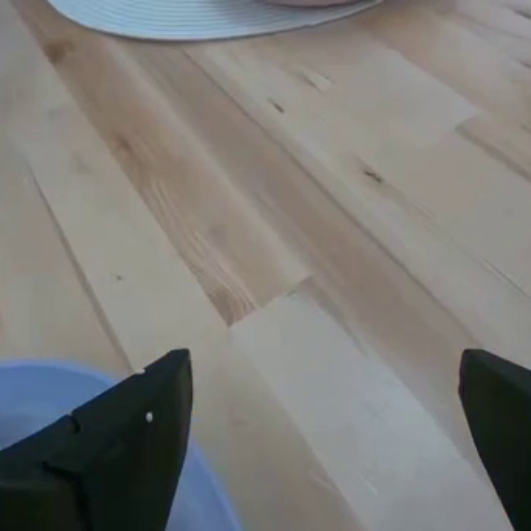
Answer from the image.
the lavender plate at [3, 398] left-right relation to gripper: left
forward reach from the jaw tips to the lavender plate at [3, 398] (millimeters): 75
